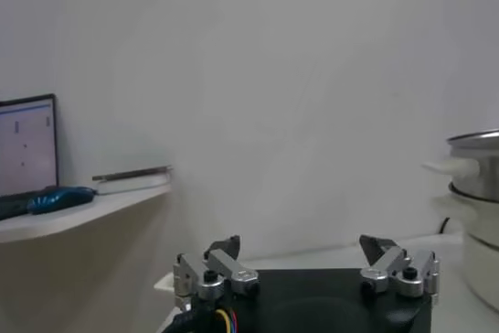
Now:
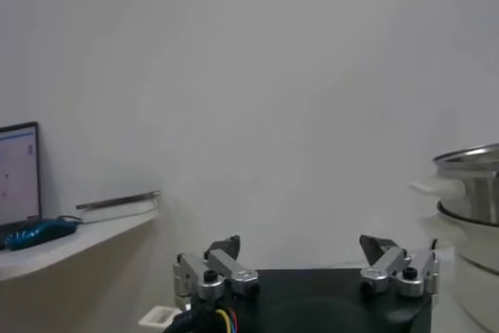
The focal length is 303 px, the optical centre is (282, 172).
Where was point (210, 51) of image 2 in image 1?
[225, 27]
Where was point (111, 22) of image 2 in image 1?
out of view
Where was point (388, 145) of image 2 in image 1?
[401, 127]
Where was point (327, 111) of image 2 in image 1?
[341, 91]
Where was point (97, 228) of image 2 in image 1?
[112, 198]
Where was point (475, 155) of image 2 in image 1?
[491, 137]
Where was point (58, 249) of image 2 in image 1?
[78, 213]
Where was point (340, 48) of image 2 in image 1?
[357, 26]
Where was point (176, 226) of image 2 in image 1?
[188, 201]
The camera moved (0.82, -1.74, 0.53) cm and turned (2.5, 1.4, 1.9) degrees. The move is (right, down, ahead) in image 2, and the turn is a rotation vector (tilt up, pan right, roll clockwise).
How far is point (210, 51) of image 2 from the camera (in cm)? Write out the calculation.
In image 1: (225, 27)
Lens distortion: small
Corrected for the turn = (225, 27) rotated by (-2.5, -1.4, -1.9) degrees = (214, 44)
Parallax in y = 44 − 51 = -7 px, too small to triangulate
Estimated depth ≈ 65.5 cm
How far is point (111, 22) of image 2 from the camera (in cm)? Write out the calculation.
In image 1: out of view, so can't triangulate
Estimated depth ≈ 65.4 cm
